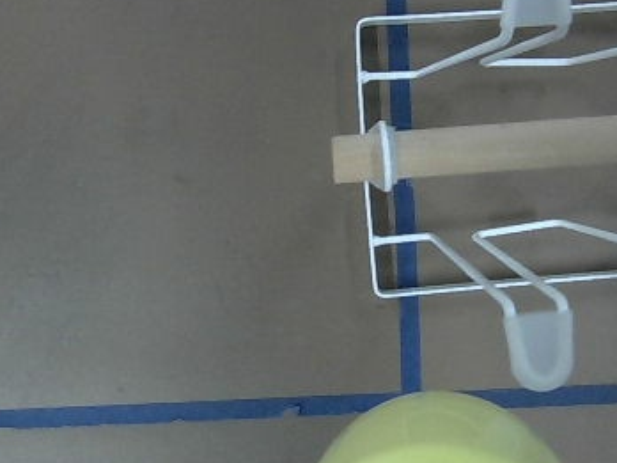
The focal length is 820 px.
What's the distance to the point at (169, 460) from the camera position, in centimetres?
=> 41.8 centimetres, roughly.
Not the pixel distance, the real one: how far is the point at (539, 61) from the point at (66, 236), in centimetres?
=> The distance is about 24.5 centimetres.
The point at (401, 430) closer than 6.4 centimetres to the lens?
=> no
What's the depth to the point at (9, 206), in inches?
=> 16.2 inches or so.
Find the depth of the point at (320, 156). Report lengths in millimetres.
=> 401 millimetres or so.
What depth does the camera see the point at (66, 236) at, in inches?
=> I'd say 16.2 inches.
